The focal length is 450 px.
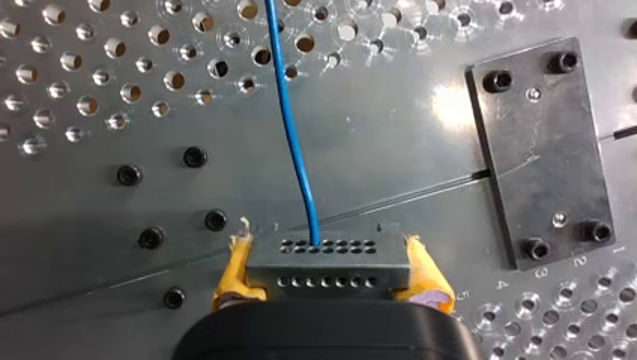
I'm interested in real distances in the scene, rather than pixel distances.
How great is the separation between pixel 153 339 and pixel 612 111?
242 mm

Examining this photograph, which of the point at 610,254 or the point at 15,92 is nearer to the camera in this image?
the point at 15,92

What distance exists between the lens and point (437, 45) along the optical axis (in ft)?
0.67

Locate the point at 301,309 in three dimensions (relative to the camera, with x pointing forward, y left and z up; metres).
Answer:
(0.083, 0.004, -0.021)

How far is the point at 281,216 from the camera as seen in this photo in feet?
0.70

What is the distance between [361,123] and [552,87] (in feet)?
0.28

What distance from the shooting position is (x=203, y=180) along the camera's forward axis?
0.21 metres

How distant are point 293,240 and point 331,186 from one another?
0.09 m

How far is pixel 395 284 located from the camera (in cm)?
11.0

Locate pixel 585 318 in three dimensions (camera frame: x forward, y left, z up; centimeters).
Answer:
(22.7, -13.3, -6.3)

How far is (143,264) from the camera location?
0.21 metres

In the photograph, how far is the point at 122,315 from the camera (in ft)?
0.71

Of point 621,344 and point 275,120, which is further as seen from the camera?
point 621,344

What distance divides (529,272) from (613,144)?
2.84 inches

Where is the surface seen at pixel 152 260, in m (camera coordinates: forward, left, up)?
(0.212, 0.079, -0.032)

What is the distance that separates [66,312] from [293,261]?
15.9cm

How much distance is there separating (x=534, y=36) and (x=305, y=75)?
0.10m

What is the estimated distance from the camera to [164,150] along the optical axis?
205 mm

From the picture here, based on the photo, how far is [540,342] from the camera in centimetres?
22.8

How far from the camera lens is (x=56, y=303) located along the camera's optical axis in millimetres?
213
